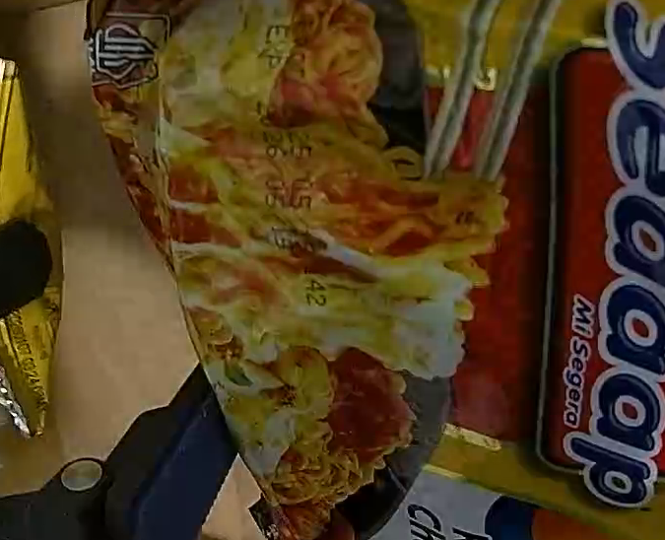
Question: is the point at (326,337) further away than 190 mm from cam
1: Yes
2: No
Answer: 2: No

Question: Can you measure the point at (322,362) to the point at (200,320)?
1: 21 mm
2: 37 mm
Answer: 1: 21 mm

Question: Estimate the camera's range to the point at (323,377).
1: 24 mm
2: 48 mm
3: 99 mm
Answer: 3: 99 mm

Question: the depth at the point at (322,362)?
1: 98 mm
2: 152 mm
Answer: 1: 98 mm

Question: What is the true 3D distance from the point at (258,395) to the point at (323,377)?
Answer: 13 mm

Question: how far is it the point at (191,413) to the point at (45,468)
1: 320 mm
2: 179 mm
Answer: 2: 179 mm

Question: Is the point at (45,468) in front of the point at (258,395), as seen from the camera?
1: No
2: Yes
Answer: 1: No

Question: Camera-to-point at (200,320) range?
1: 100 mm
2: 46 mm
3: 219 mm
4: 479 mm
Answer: 1: 100 mm

